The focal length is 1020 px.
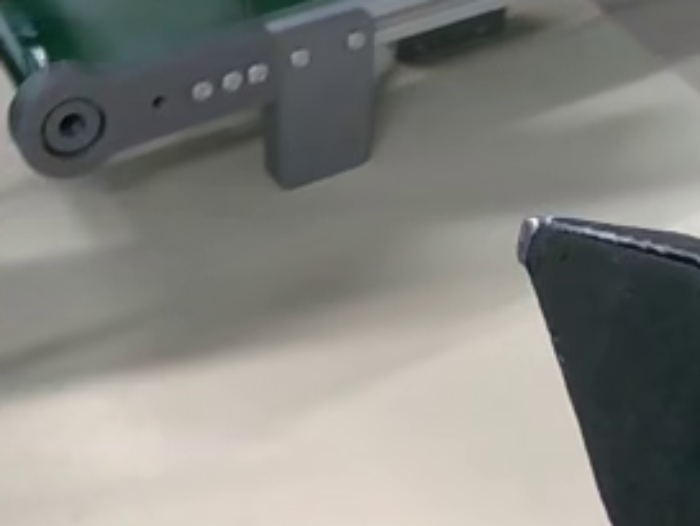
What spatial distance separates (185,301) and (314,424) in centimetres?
6.5

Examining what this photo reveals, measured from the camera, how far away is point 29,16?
13.20 inches

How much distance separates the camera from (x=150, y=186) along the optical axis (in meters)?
0.37

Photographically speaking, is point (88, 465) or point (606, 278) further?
point (88, 465)

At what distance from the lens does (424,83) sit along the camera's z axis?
430 mm

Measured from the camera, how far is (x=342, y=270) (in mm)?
343

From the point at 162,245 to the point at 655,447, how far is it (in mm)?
278

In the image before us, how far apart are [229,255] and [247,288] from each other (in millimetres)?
18

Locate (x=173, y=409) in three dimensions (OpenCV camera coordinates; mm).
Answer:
(-52, 43, 299)

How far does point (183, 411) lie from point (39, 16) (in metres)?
0.14

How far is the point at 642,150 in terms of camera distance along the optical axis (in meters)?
0.40

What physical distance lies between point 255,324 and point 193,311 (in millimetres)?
21

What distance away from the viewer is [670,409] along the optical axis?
0.09 m

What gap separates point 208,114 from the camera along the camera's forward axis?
1.084 feet

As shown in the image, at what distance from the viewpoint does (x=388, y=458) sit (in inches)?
11.29

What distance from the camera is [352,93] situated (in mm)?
364

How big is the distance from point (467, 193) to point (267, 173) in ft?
0.24

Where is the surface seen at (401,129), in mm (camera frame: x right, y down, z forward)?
(19, -53, 405)

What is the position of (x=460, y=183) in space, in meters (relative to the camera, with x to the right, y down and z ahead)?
(0.039, -0.029, 0.381)
